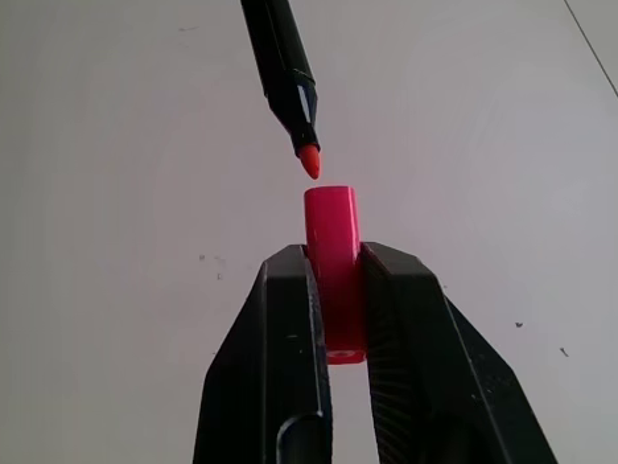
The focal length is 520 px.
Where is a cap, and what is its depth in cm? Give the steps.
Position in the image: (332, 238)
Endpoints: (329, 187), (344, 363)
Apparent size = √((344 - 329)² + (363 - 187)²) = 177 px
Actual size ≈ 3.3 cm
Depth = focal length · actual size / apparent size = 520 · 3.3 / 177 = 9.7 cm
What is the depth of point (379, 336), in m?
0.081
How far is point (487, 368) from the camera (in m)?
0.065
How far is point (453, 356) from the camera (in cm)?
6.5
